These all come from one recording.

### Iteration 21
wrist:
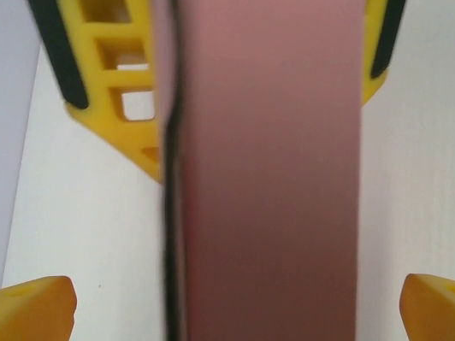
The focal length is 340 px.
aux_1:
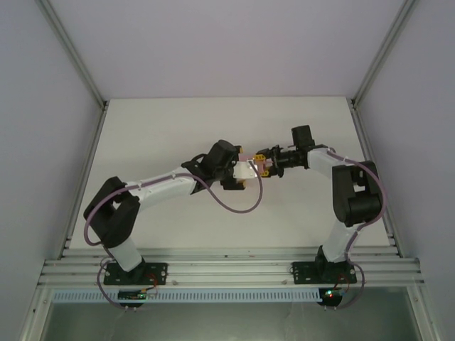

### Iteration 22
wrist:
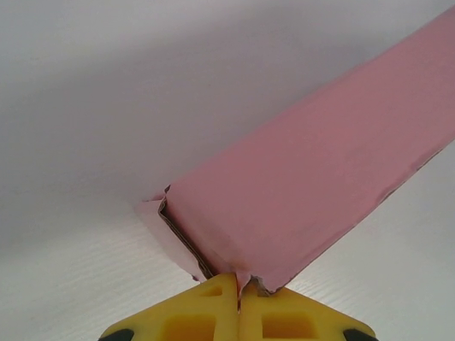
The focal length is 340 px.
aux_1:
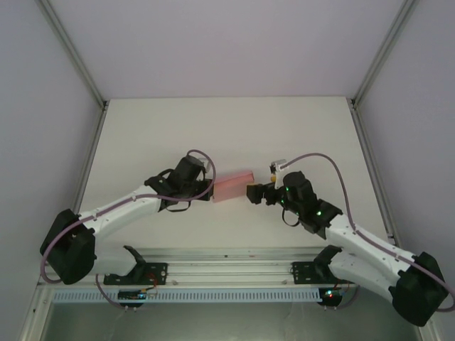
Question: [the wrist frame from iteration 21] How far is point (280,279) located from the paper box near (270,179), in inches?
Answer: 0.7 in.

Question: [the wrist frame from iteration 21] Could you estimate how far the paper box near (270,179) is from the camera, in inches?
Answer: 2.3 in.

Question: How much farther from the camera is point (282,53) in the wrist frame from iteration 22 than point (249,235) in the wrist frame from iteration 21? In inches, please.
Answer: 7.0 in.

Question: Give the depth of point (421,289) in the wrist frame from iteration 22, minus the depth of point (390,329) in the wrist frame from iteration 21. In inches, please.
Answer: 2.9 in.

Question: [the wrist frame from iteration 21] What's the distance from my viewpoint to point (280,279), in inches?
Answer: 2.4 in.

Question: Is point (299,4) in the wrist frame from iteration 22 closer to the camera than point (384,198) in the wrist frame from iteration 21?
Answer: No.

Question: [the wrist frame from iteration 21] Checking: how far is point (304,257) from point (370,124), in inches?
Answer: 6.6 in.

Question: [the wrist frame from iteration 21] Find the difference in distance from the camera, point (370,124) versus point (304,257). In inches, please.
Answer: 5.7 in.

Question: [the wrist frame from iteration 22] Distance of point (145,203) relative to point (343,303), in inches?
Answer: 5.9 in.

